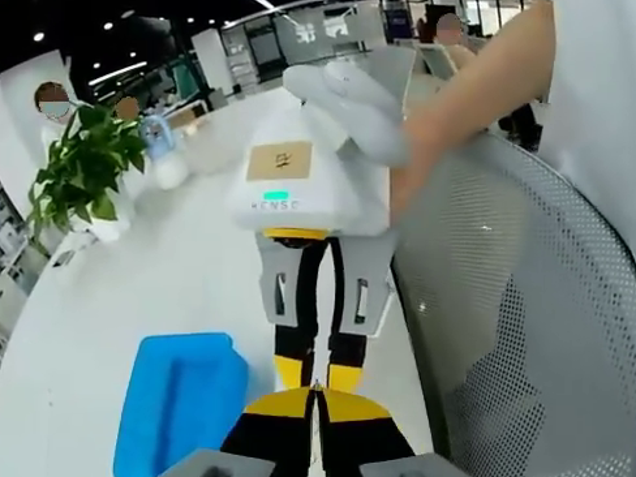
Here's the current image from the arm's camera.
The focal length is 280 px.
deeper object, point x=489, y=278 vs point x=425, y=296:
Point x=425, y=296.
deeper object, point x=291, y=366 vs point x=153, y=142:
Point x=153, y=142.
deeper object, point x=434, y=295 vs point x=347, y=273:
Point x=434, y=295.
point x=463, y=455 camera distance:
14.8 cm.
